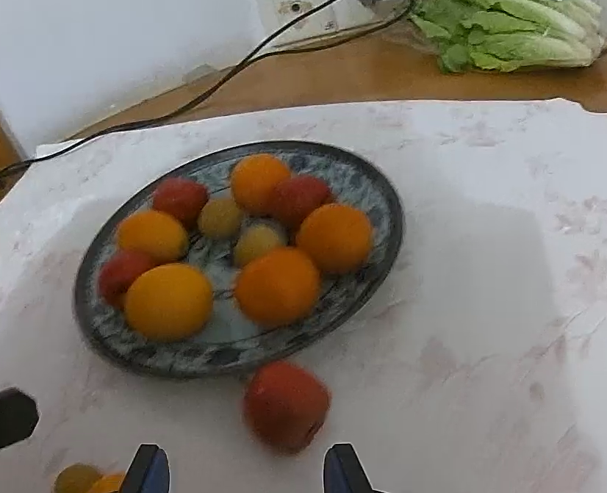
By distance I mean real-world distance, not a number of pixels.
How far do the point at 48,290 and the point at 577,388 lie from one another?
296 mm

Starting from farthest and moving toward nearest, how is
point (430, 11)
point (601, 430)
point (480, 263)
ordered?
point (430, 11), point (480, 263), point (601, 430)

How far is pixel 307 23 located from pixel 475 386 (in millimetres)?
490

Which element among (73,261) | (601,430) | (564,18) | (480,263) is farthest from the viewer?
(564,18)

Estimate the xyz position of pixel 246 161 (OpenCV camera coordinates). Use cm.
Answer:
(-3.1, -4.8, 24.9)

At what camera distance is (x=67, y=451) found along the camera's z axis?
168 millimetres

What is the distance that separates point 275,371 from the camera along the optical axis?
0.501 ft

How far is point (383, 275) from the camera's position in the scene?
18.6 centimetres

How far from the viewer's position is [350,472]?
0.10 m

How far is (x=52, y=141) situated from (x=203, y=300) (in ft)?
1.41

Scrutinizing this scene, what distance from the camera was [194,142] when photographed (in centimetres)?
37.3

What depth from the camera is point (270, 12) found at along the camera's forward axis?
1.636 feet

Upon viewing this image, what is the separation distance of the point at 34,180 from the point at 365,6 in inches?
17.49

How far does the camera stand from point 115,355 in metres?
0.18

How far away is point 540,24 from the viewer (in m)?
0.36

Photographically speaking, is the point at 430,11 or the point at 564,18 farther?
the point at 430,11

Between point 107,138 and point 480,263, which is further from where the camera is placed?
point 107,138

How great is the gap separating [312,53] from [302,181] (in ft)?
1.09

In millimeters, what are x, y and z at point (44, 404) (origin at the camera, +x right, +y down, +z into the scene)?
(-130, 75, 190)

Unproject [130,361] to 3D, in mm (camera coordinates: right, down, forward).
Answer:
(-75, 48, 183)

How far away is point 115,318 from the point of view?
21.4cm

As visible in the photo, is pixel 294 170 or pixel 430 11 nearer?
pixel 294 170

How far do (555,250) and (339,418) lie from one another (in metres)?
0.14
